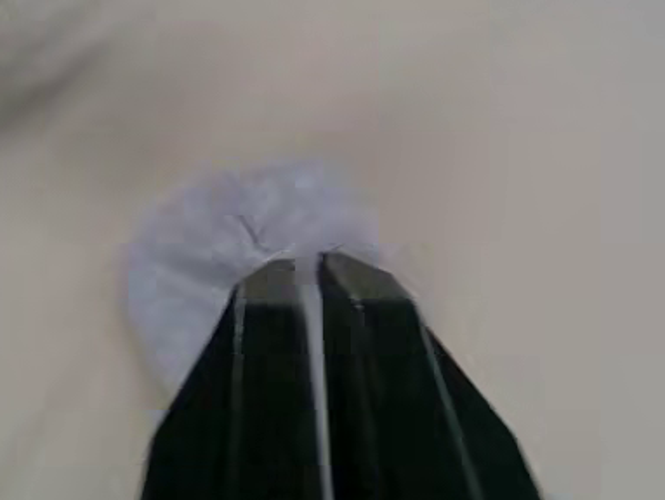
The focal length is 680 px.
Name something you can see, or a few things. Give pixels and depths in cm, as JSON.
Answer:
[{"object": "socks", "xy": [235, 242], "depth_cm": 20.8}]

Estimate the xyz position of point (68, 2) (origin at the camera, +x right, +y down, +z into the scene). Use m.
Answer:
(-0.149, -0.140, 0.366)

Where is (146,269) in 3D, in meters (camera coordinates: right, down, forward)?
(-0.058, 0.006, 0.210)

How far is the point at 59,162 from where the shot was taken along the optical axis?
10.59 inches

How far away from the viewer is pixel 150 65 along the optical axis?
31.6 centimetres

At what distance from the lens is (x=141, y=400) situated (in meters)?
0.190

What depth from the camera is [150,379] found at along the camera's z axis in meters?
0.195

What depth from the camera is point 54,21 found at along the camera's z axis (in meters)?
0.351

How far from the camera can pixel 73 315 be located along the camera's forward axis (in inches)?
8.34

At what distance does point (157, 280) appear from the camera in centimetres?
20.7

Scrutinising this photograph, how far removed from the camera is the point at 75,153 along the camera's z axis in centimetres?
27.3
